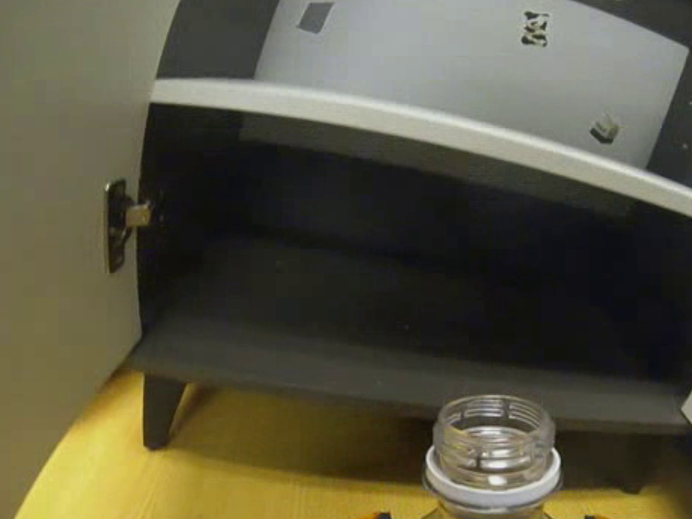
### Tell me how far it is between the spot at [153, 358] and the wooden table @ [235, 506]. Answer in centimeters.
around 15 centimetres

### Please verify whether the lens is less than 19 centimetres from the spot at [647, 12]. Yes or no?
no

